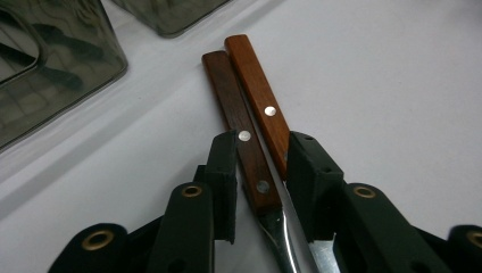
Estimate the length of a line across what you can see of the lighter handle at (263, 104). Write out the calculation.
True size ≈ 1.4 cm
Opposite edges: (253, 109), (276, 99)
Size in the image = √((276 - 253)² + (109 - 99)²) = 25 px
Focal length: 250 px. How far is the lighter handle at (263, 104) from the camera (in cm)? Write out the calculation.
Depth = focal length × true size / size in the image = 250 × 1.4 / 25 = 14.0 cm
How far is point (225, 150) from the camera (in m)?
0.082
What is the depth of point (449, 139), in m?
0.138
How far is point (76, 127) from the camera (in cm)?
13.1
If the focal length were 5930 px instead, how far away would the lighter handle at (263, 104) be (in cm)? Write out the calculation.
Depth = focal length × true size / size in the image = 5930 × 1.4 / 25 = 332.1 cm
